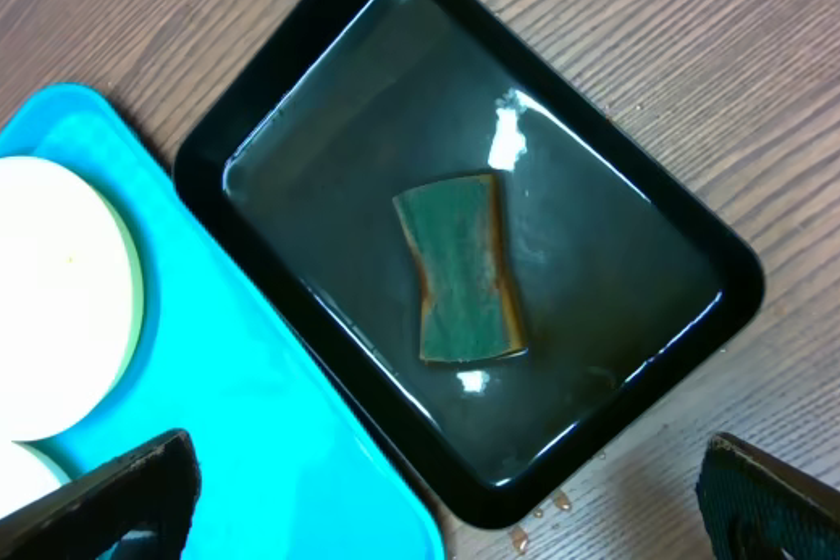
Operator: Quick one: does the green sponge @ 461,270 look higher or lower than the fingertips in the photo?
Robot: In the photo, the green sponge @ 461,270 appears higher than the fingertips.
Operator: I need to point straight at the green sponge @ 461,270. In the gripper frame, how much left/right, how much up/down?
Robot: It's 0.3 in right and 1.8 in down in the gripper's frame.
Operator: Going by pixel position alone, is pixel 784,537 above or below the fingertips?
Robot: In the photo, pixel 784,537 is below the fingertips.
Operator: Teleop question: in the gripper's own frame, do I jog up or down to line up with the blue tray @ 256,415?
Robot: In the tool frame, the vertical direction toward the blue tray @ 256,415 is down.
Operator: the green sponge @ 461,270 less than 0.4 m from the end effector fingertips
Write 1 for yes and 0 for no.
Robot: 1
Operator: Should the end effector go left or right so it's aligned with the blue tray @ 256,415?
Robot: The answer is left.
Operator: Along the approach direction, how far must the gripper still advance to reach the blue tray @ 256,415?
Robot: Roughly 7.3 in ahead of the tips.
